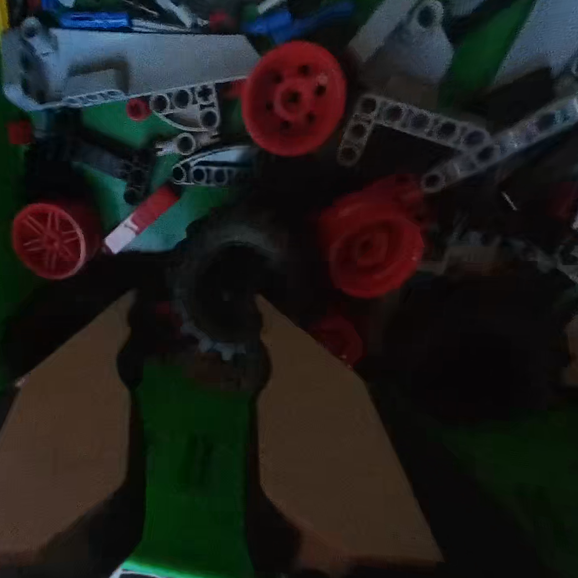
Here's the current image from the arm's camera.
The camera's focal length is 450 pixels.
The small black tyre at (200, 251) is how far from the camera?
15 cm.
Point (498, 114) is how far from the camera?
16 cm.
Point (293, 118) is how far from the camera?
15 cm.
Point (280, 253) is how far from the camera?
15 cm.
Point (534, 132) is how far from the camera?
16 cm.
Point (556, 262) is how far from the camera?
18 cm.
